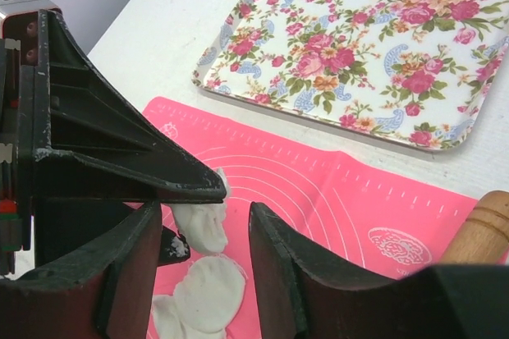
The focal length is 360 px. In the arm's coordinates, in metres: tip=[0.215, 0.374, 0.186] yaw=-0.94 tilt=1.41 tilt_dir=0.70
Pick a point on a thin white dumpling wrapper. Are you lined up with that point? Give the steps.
Thin white dumpling wrapper: pixel (208, 293)
Where the gripper would land if it went straight down: (222, 223)
Gap right in the picture ≈ -0.079 m
Gap up in the picture ≈ 0.000 m
Picture right, in the arm's axes = (cos(yaw), sin(yaw)) = (cos(-0.94), sin(-0.94)) = (0.590, -0.808)
Picture up, in the arm's axes = (-sin(yaw), cos(yaw)) = (0.808, 0.590)
Move = gap right · picture right + gap up · picture up = -0.079 · (0.590, -0.808) + 0.000 · (0.808, 0.590) = (-0.047, 0.064) m
Target = tip + move = (0.215, 0.374) + (-0.047, 0.064) = (0.168, 0.438) m
Length of the move = √((-0.047)² + 0.064²) = 0.079 m
Lined up (within 0.02 m)? 0.079 ≥ 0.02, so no
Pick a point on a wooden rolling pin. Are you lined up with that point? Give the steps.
Wooden rolling pin: pixel (496, 221)
Where the gripper would land if it went straight down: (222, 223)
Gap right in the picture ≈ 0.142 m
Gap up in the picture ≈ 0.025 m
Picture right, in the arm's axes = (cos(yaw), sin(yaw)) = (cos(-0.94), sin(-0.94)) = (0.590, -0.808)
Picture up, in the arm's axes = (-sin(yaw), cos(yaw)) = (0.808, 0.590)
Move = gap right · picture right + gap up · picture up = 0.142 · (0.590, -0.808) + 0.025 · (0.808, 0.590) = (0.104, -0.100) m
Target = tip + move = (0.215, 0.374) + (0.104, -0.100) = (0.319, 0.274) m
Length of the move = √(0.104² + (-0.100)²) = 0.144 m
Lined up (within 0.02 m)? 0.144 ≥ 0.02, so no
